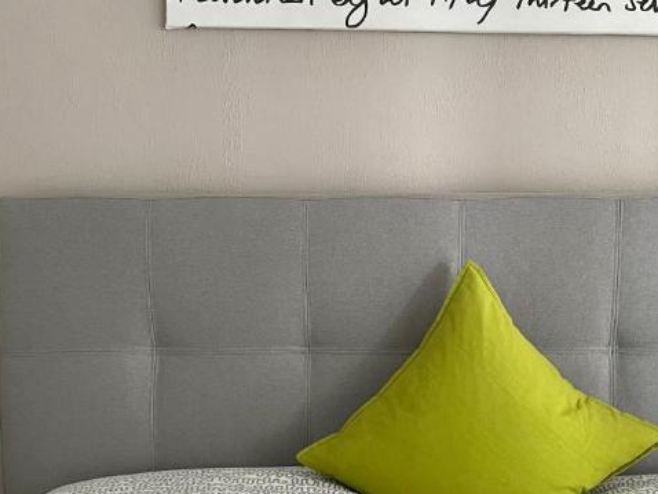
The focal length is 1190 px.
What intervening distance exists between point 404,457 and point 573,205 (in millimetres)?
625

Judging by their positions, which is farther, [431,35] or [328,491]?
[431,35]

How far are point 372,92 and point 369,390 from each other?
0.63 meters

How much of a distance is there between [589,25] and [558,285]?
0.56 meters

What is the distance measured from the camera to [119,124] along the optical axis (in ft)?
8.52

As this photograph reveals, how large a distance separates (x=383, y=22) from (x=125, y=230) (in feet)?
2.24

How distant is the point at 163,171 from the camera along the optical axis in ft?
8.51

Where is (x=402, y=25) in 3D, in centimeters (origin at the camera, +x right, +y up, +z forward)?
(16, 46, 252)

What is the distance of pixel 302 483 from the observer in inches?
84.6

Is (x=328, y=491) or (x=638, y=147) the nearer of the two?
(x=328, y=491)

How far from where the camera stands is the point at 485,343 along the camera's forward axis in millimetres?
2237

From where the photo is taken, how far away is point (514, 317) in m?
2.39

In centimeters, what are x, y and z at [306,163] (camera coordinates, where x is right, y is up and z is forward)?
(-5, 18, 257)

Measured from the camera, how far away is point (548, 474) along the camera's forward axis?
213 centimetres

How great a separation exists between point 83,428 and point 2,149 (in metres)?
0.62

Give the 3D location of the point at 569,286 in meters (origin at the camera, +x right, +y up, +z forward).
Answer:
(0.48, -0.08, 2.37)

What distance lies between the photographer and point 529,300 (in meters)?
2.38

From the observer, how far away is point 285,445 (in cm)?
245

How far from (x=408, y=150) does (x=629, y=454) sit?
0.80m

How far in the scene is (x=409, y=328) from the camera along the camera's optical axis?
94.9 inches
